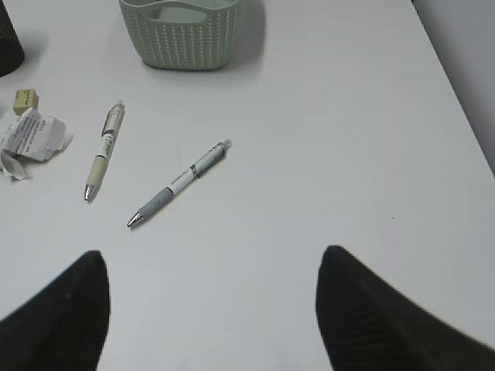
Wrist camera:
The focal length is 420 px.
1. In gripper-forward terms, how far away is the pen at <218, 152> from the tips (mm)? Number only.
317
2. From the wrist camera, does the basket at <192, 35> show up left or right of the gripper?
left
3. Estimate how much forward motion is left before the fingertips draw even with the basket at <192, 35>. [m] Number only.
0.414
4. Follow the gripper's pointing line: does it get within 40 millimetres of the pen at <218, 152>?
No
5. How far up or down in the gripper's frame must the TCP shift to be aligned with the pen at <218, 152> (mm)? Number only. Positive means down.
71
